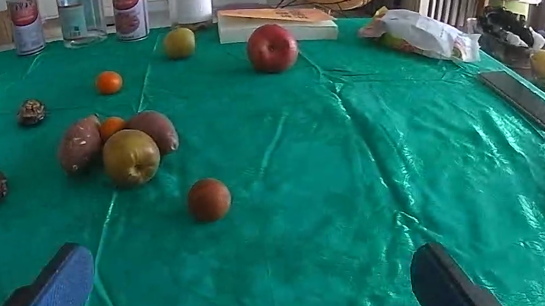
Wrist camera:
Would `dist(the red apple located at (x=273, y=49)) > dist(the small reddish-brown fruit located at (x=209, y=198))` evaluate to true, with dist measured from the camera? yes
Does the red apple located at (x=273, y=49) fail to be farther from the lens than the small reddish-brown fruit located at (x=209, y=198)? no
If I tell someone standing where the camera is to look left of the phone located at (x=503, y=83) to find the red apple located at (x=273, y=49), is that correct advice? yes
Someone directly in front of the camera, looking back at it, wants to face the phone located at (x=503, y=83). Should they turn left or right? left
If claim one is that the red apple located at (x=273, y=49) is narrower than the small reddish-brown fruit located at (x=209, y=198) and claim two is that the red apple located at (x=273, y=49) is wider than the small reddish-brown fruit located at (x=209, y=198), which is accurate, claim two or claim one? claim two
